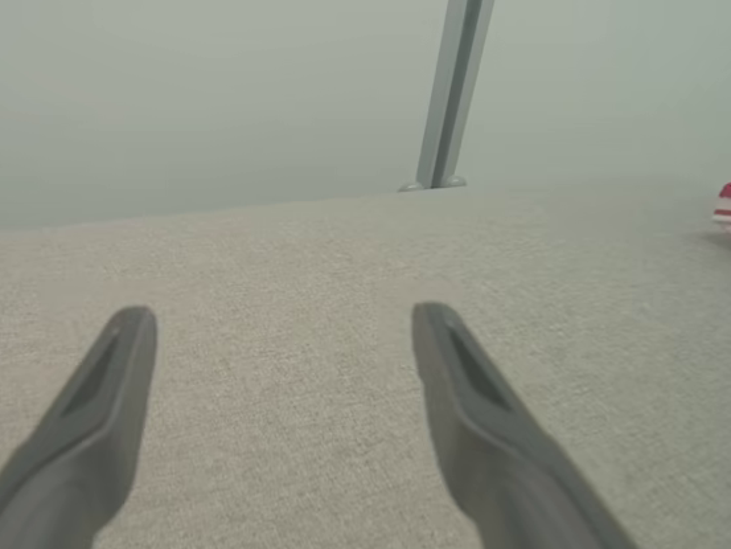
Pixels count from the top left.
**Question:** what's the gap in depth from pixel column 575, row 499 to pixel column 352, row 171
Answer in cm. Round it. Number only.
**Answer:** 74

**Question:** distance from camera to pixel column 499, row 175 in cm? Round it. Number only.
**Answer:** 93

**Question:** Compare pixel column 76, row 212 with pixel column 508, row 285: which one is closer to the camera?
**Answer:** pixel column 508, row 285

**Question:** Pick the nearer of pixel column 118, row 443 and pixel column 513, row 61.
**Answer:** pixel column 118, row 443

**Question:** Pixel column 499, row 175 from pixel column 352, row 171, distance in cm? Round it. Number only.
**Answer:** 23

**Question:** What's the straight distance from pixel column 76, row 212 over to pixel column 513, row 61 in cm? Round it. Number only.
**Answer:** 57

